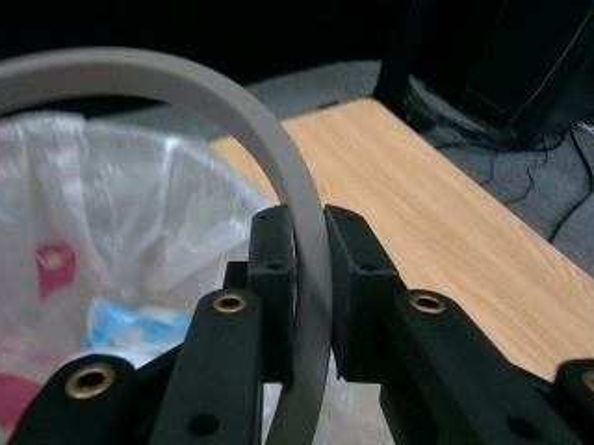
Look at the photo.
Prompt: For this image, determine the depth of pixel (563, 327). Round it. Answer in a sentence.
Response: Relative to the camera, pixel (563, 327) sits at a depth of 43 cm.

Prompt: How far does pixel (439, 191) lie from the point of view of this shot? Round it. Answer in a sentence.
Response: Seen from the camera, pixel (439, 191) lies at a depth of 54 cm.

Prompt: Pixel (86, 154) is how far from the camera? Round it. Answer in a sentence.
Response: The depth of pixel (86, 154) is 18 cm.

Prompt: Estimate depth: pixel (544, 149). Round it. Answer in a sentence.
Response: The distance from the camera to pixel (544, 149) is 164 cm.

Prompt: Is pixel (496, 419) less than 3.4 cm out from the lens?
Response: No.

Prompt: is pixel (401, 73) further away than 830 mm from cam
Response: Yes.

